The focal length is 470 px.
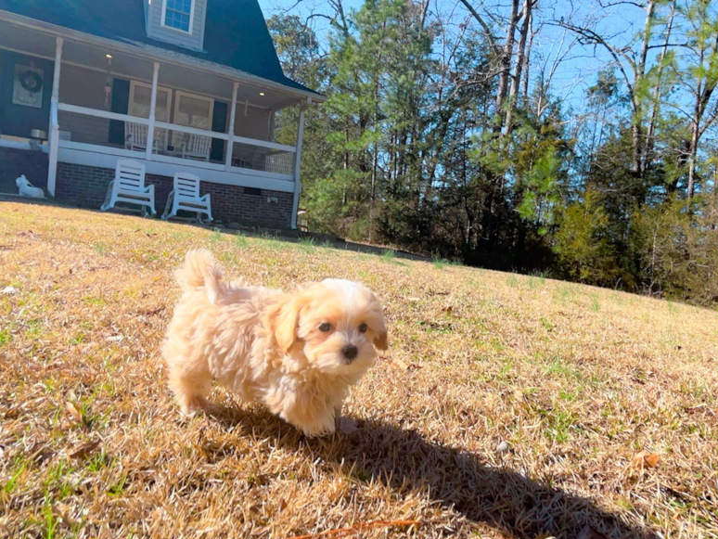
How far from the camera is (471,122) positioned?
1904cm

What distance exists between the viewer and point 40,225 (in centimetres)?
684

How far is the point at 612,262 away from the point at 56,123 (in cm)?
1562

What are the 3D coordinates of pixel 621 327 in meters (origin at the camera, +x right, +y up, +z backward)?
(2.84, -0.63, -4.91)

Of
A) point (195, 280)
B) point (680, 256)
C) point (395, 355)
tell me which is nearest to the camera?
point (195, 280)

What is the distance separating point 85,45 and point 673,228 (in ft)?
55.2

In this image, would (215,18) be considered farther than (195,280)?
Yes

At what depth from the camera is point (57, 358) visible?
2540 millimetres

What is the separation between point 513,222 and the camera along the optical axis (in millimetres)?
16329

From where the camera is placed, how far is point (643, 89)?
44.6ft

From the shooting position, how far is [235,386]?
2.00 metres

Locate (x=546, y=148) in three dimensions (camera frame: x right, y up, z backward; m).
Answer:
(6.15, 3.95, -14.75)

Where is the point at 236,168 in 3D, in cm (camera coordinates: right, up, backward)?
(-363, 304, -1422)

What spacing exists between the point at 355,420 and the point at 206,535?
0.89m

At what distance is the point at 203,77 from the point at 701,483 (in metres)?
15.8

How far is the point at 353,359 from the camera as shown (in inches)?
65.5

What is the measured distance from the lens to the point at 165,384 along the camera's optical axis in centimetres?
240

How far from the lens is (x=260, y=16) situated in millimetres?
17888

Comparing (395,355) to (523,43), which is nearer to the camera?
(395,355)

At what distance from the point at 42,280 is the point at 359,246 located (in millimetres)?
10377

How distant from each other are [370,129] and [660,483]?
59.8ft

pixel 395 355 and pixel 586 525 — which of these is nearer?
pixel 586 525

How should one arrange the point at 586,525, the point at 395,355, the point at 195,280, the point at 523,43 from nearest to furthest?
the point at 586,525, the point at 195,280, the point at 395,355, the point at 523,43
